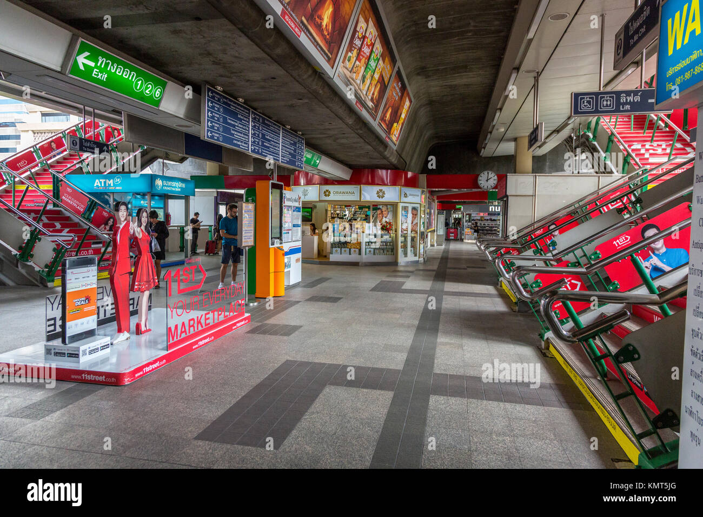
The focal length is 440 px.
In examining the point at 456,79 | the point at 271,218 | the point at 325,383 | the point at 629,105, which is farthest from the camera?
the point at 456,79

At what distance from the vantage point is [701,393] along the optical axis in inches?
77.0

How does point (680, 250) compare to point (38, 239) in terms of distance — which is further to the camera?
point (38, 239)

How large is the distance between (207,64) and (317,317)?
148 inches

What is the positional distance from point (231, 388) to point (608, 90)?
532cm

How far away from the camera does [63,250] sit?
9.57 metres

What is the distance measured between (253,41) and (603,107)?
160 inches

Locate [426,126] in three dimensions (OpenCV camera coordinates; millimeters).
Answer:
(2586, -4565, 15055)

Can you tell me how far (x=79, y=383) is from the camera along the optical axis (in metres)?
4.00

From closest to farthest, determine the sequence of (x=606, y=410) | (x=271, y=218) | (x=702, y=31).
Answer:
1. (x=702, y=31)
2. (x=606, y=410)
3. (x=271, y=218)

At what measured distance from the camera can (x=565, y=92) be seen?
8.59 metres

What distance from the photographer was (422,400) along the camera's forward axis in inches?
147

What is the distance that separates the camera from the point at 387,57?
7.51 m

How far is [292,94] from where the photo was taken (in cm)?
612

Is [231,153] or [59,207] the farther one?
[59,207]

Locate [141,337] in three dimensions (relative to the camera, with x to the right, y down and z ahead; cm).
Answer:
(-241, 91, 501)

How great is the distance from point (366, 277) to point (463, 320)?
5138mm

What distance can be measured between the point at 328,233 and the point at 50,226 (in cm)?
810

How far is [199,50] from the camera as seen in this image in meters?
4.57

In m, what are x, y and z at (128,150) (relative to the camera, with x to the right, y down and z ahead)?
(-8.33, -4.04, 16.33)

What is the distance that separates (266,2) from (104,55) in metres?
1.80

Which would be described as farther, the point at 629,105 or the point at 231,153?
the point at 231,153

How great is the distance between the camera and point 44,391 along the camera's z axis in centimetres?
379
